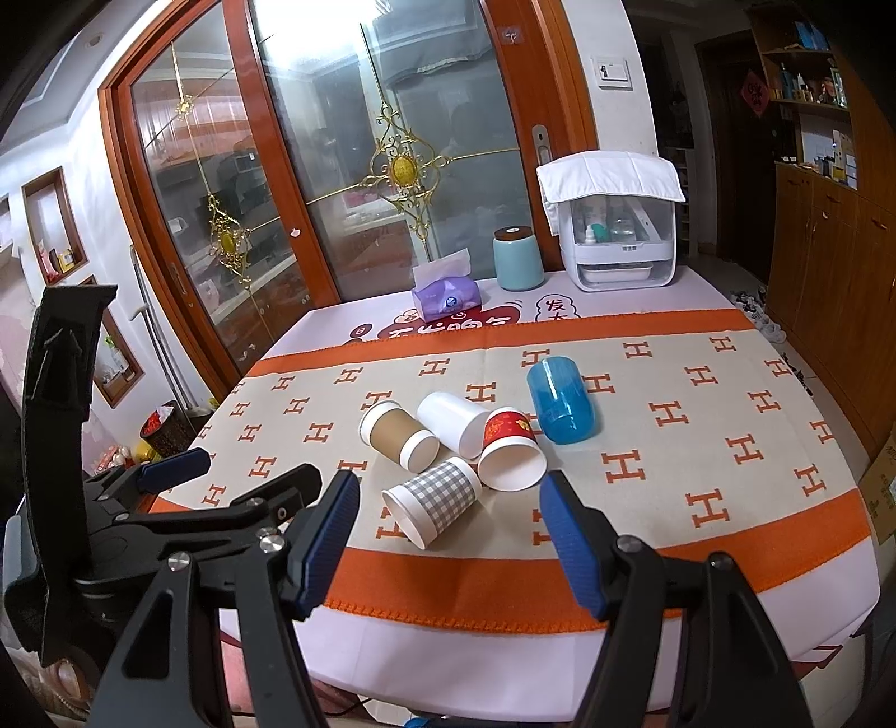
How wide should I open the fingers to get around the red paper cup at (511, 463)? Reply in plain English. -> The width of the red paper cup at (511, 463) is 6.6 cm.
Checking: how far is the blue plastic cup at (564, 410) from the brown-sleeved paper cup at (387, 428)? Reply in plain English. -> The estimated distance from the brown-sleeved paper cup at (387, 428) to the blue plastic cup at (564, 410) is 20.8 cm.
Say how far the red paper cup at (511, 463) is from the white cup at (455, 420). Reply in plain English. -> Measured in 3D, the distance from the red paper cup at (511, 463) to the white cup at (455, 420) is 8.3 cm.
What would you say the width of the blue plastic cup at (564, 410) is? Reply in plain English. -> In reality, the blue plastic cup at (564, 410) is 6.5 cm wide.
Checking: how far is the blue plastic cup at (564, 410) from my camera right now? Reply in plain English. -> In camera coordinates, the blue plastic cup at (564, 410) has a depth of 36.8 cm.
